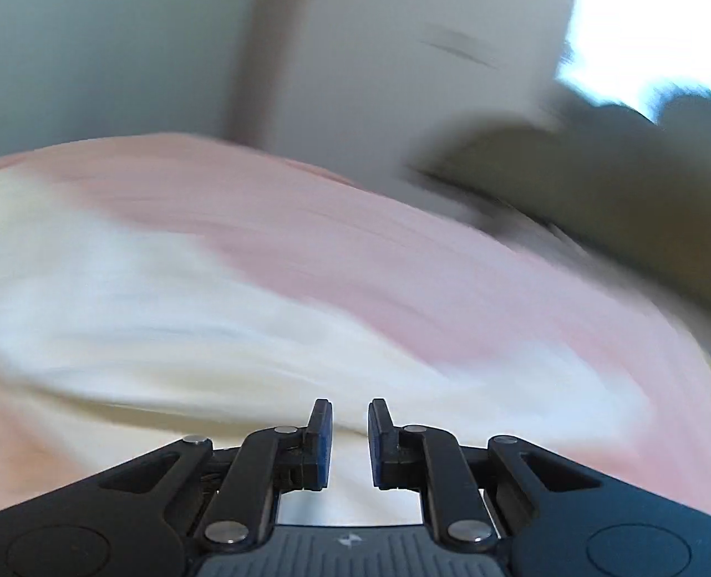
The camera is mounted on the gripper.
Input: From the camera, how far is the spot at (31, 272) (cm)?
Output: approx. 26.6cm
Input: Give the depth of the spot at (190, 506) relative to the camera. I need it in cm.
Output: approx. 6.5cm
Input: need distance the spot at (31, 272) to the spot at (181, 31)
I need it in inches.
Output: approx. 46.2in
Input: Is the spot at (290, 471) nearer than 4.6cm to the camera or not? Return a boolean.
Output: false
